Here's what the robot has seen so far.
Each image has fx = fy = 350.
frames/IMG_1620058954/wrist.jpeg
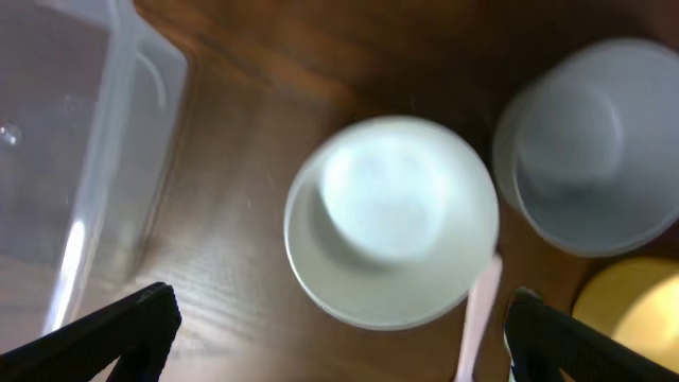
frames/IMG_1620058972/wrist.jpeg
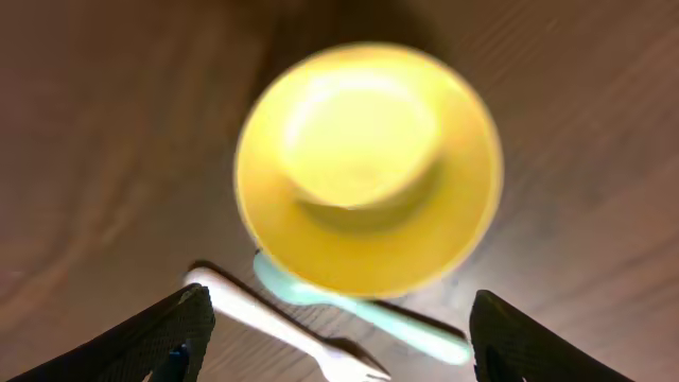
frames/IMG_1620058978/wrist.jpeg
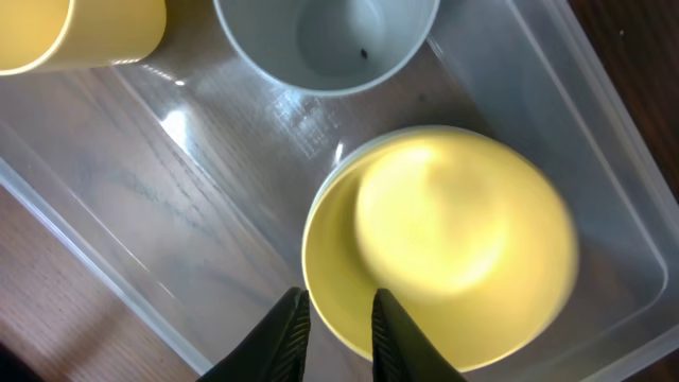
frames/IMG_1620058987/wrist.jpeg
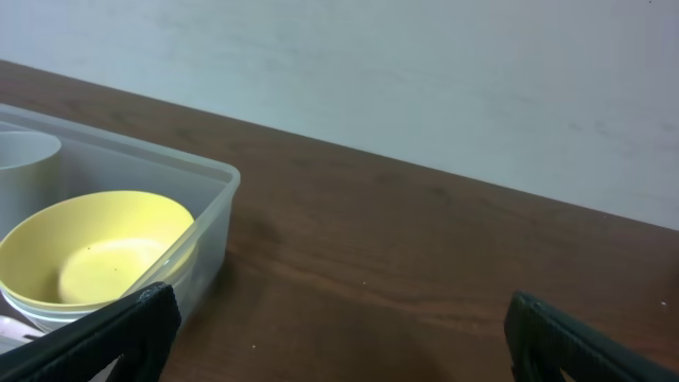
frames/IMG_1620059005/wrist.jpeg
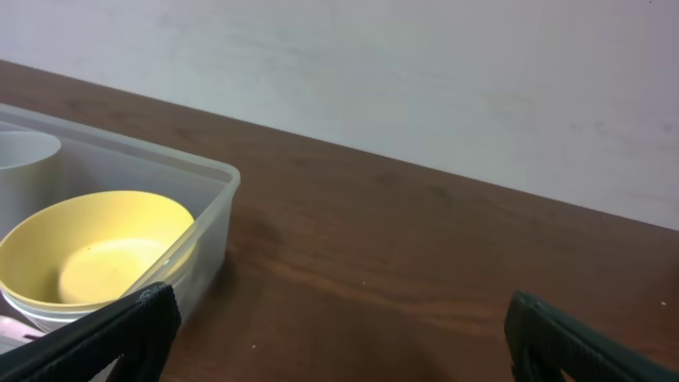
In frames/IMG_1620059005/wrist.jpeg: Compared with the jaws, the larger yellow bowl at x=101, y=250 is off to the left.
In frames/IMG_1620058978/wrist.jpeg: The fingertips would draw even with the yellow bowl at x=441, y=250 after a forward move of 4 in.
